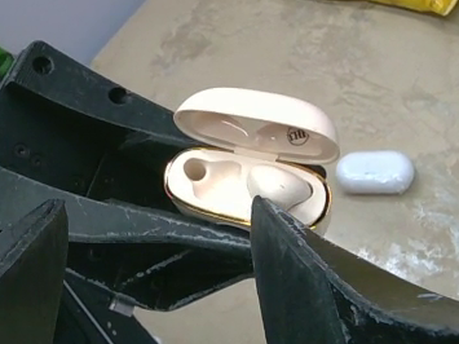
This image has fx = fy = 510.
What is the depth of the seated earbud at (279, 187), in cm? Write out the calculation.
Actual span ≈ 1.9 cm
Opposite edges: (249, 176), (308, 198)
Span in the image = √((308 − 249)² + (198 − 176)²) = 63 px
Distance = focal length × actual span ÷ span in the image = 510 × 1.9 ÷ 63 = 15.4 cm
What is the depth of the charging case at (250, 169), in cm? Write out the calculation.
Actual span ≈ 4.1 cm
Opposite edges: (242, 226), (263, 92)
Span in the image = √((263 − 242)² + (226 − 92)²) = 136 px
Distance = focal length × actual span ÷ span in the image = 510 × 4.1 ÷ 136 = 15.4 cm
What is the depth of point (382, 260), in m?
0.43
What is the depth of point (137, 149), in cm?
19.8
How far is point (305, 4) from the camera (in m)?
0.63
